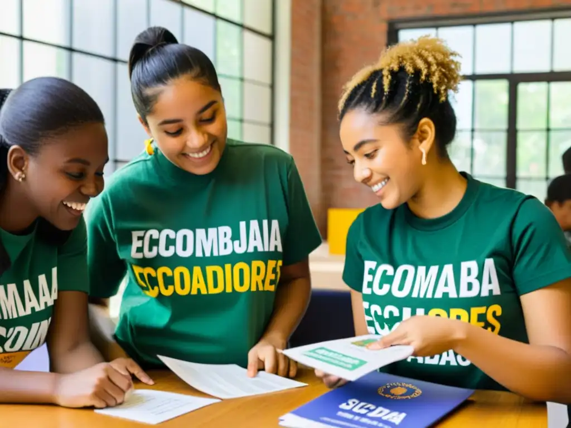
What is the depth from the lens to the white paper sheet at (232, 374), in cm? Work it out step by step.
Edge pixels: (167, 367), (307, 385)
Real size parallel to the image plane: about 27.6 cm
Size in pixels = sqrt((307 - 167)^2 + (385 - 367)^2) = 141 px
Focal length: about 650 px
Distance = focal length * real size / size in pixels = 650 * 27.6 / 141 = 127.2 cm
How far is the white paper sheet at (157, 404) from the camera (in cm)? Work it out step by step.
Edge pixels: (95, 411), (219, 400)
Real size parallel to the image plane: about 21.8 cm
Size in pixels = sqrt((219 - 95)^2 + (411 - 400)^2) = 124 px
Distance = focal length * real size / size in pixels = 650 * 21.8 / 124 = 114.3 cm
